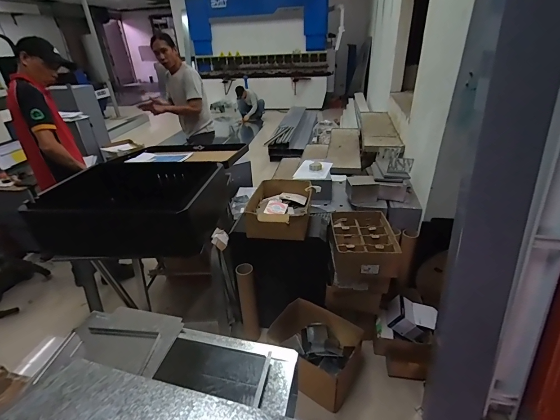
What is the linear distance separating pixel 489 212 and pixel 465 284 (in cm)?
49.3

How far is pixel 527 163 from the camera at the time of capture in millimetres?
1070

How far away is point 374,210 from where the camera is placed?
5.529ft

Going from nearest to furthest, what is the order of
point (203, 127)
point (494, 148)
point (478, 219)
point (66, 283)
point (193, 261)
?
point (494, 148)
point (478, 219)
point (193, 261)
point (66, 283)
point (203, 127)

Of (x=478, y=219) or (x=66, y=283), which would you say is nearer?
(x=478, y=219)

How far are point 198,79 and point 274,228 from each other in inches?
67.78

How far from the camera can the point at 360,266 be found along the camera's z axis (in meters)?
1.43

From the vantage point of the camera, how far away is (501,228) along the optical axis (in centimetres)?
130.9

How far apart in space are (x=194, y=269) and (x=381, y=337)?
1.26 m

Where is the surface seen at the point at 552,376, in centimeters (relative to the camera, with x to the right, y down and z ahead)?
(117.5, 71.9, 127.7)

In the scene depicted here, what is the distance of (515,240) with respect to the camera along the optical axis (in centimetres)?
130.7

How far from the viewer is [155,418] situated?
586 millimetres

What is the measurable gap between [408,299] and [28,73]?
8.168ft

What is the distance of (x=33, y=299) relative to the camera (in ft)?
6.99

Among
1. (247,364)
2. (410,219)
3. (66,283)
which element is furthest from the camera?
(66,283)

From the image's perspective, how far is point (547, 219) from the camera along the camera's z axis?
1122 millimetres

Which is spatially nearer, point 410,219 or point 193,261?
point 410,219

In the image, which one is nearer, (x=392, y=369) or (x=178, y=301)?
(x=392, y=369)

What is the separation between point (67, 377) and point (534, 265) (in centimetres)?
156.2

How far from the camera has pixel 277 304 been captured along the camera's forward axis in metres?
1.64

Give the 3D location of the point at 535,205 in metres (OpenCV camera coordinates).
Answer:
(0.978, -0.018, 1.132)

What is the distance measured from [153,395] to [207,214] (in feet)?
3.54

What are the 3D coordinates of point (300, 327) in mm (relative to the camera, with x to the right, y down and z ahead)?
(107, 616, 1549)
